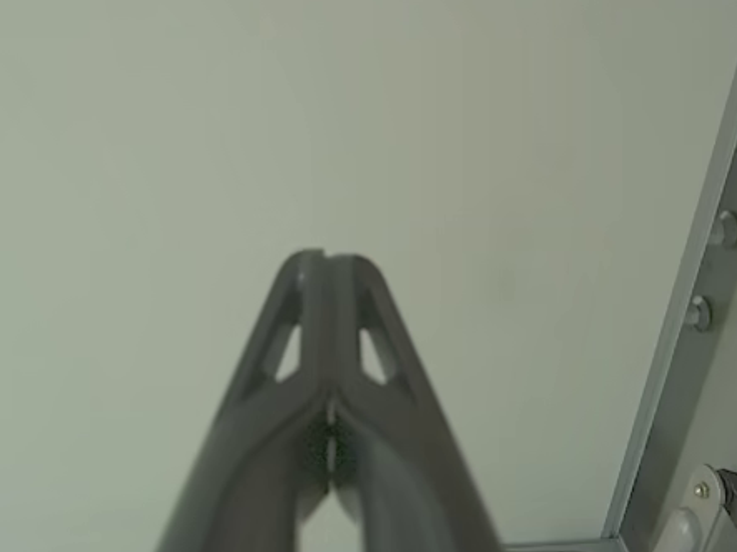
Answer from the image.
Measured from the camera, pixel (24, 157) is 62.5 centimeters away.
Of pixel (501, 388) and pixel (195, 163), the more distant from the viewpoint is pixel (501, 388).
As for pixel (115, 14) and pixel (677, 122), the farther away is pixel (677, 122).
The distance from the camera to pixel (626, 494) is 95.1 centimeters.
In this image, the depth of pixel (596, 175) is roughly 72.1 centimeters.
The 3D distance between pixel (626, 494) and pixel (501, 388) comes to 23.0 centimeters.
